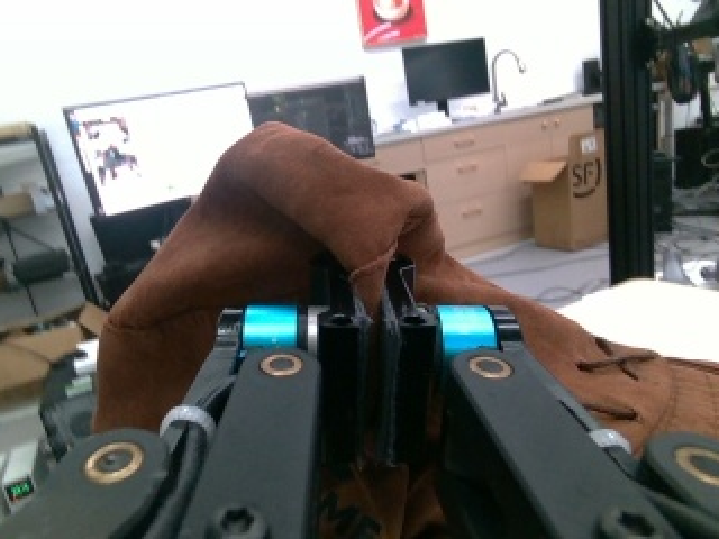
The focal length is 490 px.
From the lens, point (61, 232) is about 270 centimetres away.
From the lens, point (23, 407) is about 201 centimetres away.
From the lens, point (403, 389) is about 9 centimetres away.
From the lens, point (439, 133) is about 288 centimetres away.
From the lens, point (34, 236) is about 267 centimetres away.
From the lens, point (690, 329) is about 57 centimetres away.
